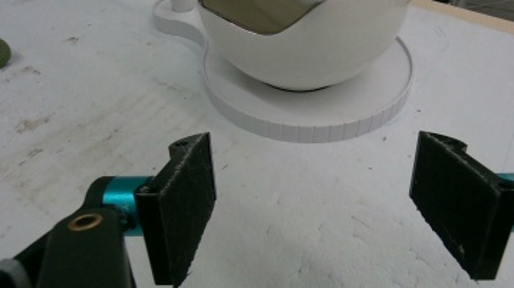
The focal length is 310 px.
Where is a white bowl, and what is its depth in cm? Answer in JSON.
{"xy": [305, 58], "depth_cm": 17.2}
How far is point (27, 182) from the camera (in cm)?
18.9
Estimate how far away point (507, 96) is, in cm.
23.9
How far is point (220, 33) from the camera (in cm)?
18.0
